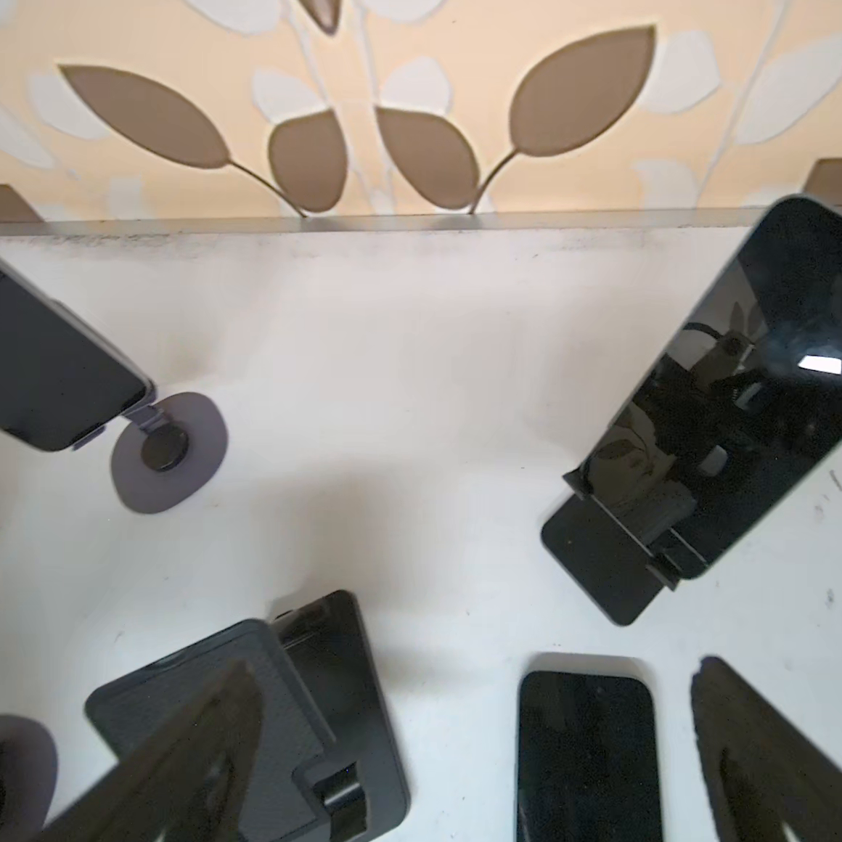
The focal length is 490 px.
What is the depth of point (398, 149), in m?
0.398
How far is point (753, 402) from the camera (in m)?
0.197
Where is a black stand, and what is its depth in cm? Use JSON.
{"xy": [598, 565], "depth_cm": 28.6}
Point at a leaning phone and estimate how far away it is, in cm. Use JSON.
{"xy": [779, 377], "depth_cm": 18.9}
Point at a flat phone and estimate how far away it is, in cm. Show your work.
Position in the image: (587, 761)
Edge pixels: (517, 762), (657, 762)
Size in pixels = 657 - 517 = 140 px
Real size ≈ 7.0 cm
Distance from the camera = focal length · real size / size in pixels = 490 · 7.0 / 140 = 24.5 cm
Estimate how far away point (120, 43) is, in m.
0.342
